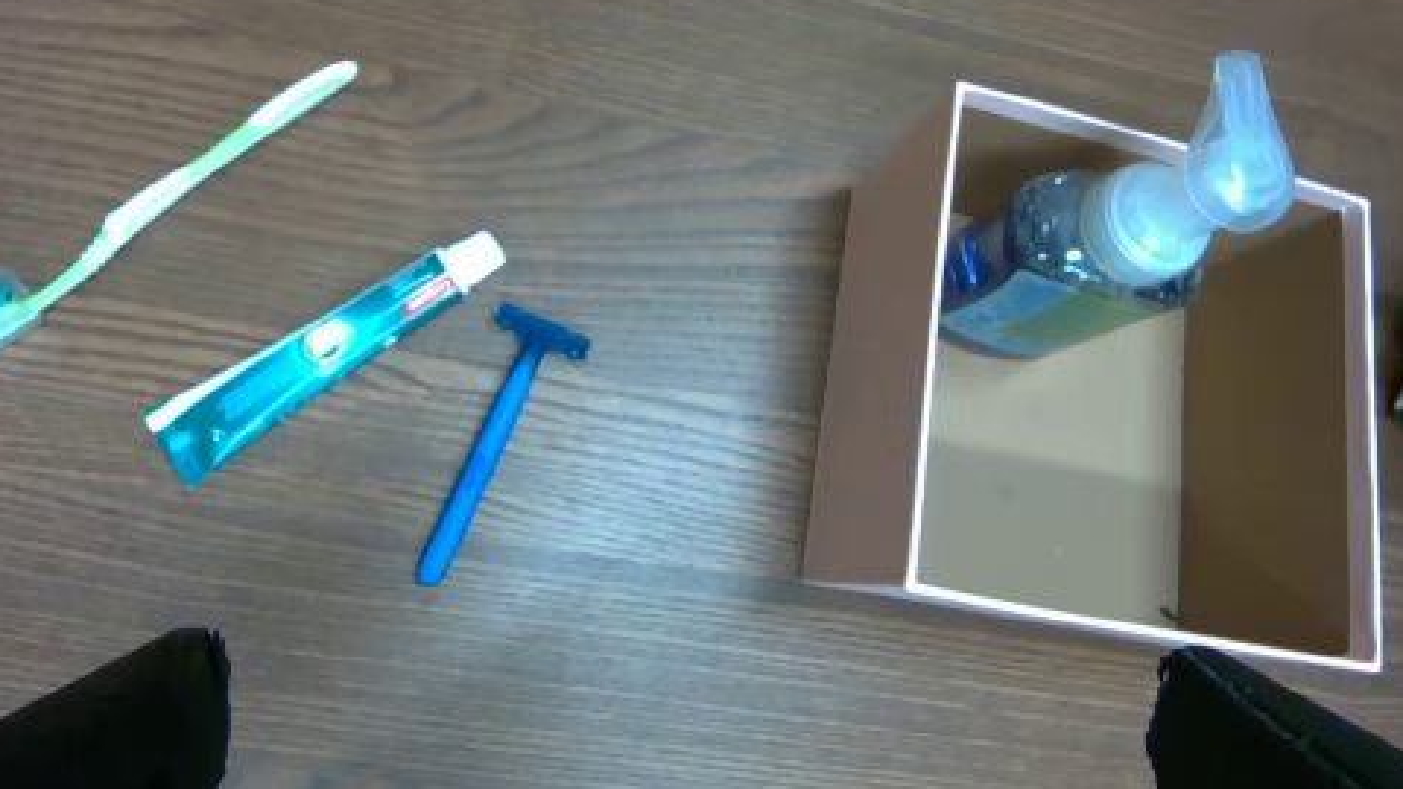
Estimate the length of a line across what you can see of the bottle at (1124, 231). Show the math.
Real span ~ 6.1 cm
Endpoints: (1084, 170), (1174, 306)
Span in the image = sqrt((1174 - 1084)**2 + (306 - 170)**2) = 163 px
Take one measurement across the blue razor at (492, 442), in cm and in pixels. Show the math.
Real span ~ 11.4 cm
Endpoints: (428, 585), (549, 319)
Span in the image = sqrt((549 - 428)**2 + (585 - 319)**2) = 292 px
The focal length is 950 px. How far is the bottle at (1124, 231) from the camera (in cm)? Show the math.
Depth = focal length * real span / span in the image = 950 * 6.1 / 163 = 35.6 cm
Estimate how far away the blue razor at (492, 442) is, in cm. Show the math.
Depth = focal length * real span / span in the image = 950 * 11.4 / 292 = 37.1 cm
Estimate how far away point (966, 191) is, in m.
0.426
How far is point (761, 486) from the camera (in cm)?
40.5
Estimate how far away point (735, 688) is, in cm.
38.4
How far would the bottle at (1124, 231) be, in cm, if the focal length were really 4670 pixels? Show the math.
Depth = focal length * real span / span in the image = 4670 * 6.1 / 163 = 174.8 cm
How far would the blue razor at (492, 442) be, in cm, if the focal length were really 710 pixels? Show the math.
Depth = focal length * real span / span in the image = 710 * 11.4 / 292 = 27.7 cm
